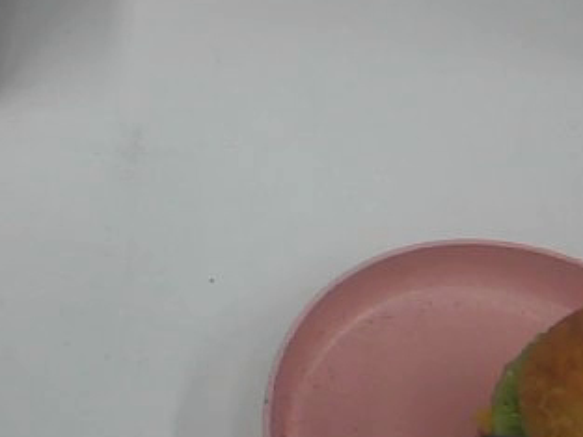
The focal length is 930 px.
Q: Which of the pink plate near (395, 436) or pixel (475, 56) is the shorter distance from the camera?
A: the pink plate near (395, 436)
Q: Which one is deeper in the image, pixel (94, 259) or pixel (60, 103)?
A: pixel (60, 103)
Q: I'd like the distance from the camera to pixel (420, 198). I need it in millimeters.
A: 506 mm
Q: Where along the depth axis is pixel (222, 75), counting from the camera? I need it in millimeters.
A: 559 mm
Q: Let me know the depth of pixel (352, 175). I need it in millimeters.
A: 512 mm
Q: How far back from the lens is pixel (226, 279)? I need it in millimeters.
A: 454 mm
